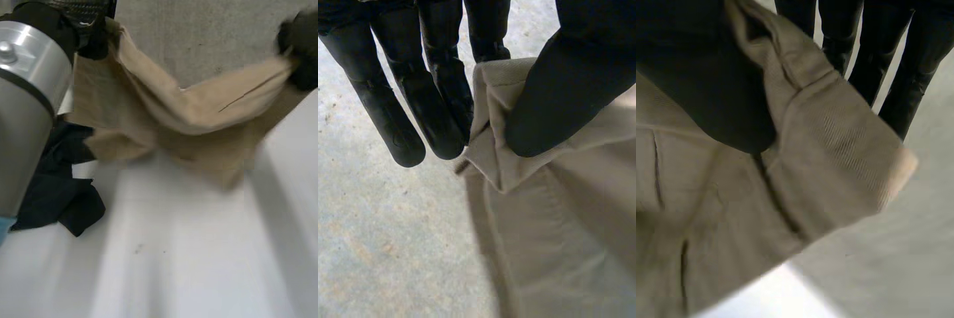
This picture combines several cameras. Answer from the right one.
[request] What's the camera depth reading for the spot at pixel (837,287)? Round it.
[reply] 25 inches
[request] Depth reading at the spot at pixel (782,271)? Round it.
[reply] 23 inches
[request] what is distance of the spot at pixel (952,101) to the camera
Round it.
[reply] 22 inches
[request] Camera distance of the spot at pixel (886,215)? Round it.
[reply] 24 inches
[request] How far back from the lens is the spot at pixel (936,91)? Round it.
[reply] 23 inches
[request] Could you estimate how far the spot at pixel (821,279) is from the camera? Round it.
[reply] 26 inches
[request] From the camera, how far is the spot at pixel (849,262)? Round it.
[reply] 25 inches
